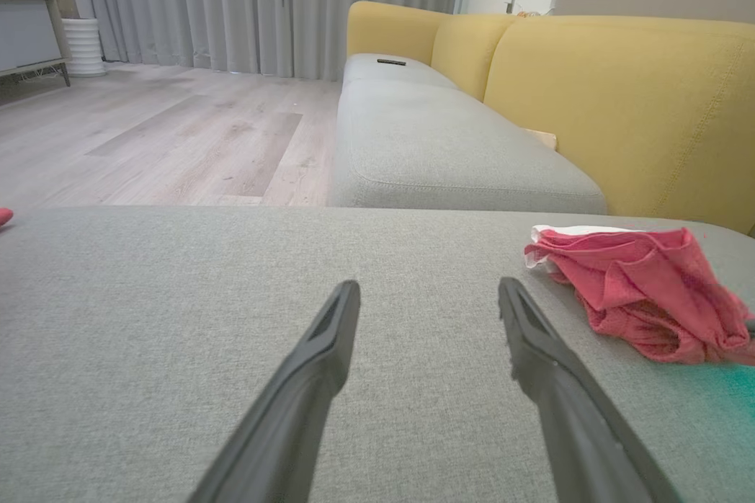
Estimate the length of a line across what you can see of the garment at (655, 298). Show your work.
Real size: about 10.0 cm
Edges: (654, 359), (658, 232)
Size in pixels = sqrt((658 - 654)^2 + (359 - 232)^2) = 127 px
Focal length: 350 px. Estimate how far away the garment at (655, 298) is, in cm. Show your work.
Distance from the camera = focal length * real size / size in pixels = 350 * 10.0 / 127 = 27.6 cm
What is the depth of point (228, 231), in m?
0.347
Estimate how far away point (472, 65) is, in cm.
169.8
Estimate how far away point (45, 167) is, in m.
1.195
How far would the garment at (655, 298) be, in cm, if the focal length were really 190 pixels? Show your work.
Distance from the camera = focal length * real size / size in pixels = 190 * 10.0 / 127 = 15.0 cm
